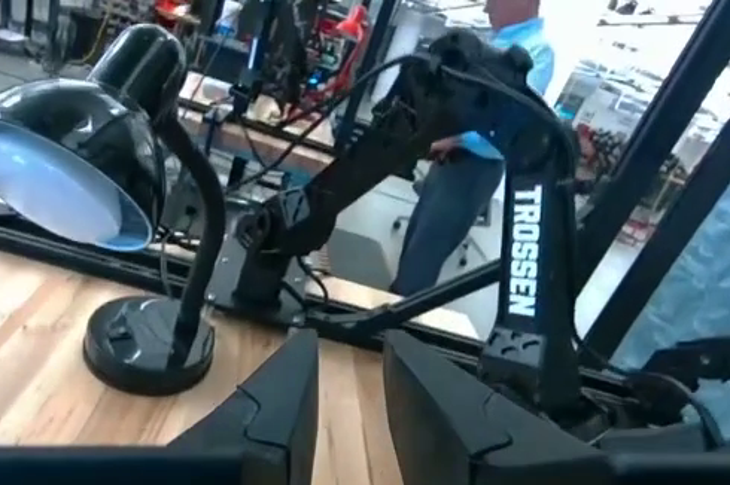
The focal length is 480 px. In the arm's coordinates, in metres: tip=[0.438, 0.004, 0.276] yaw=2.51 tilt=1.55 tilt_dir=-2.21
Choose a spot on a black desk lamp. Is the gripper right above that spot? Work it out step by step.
Black desk lamp: pixel (116, 164)
Where the gripper would land: below the image
Offset right in the image ≈ -0.126 m
Offset up in the image ≈ 0.196 m
Image right, in the arm's axes = (cos(yaw), sin(yaw)) = (cos(2.51), sin(2.51)) = (-0.807, 0.590)
Image up, in the arm's axes = (-sin(yaw), cos(yaw)) = (-0.590, -0.807)
Move = offset right × image right + offset up × image up = -0.126 × (-0.807, 0.590) + 0.196 × (-0.590, -0.807) = (-0.014, -0.233) m
New position = tip + move = (0.438, 0.004) + (-0.014, -0.233) = (0.424, -0.229) m
Length of the move = √((-0.014)² + (-0.233)²) = 0.233 m
Lined up (within 0.02 m)? 0.233 ≥ 0.02, so no
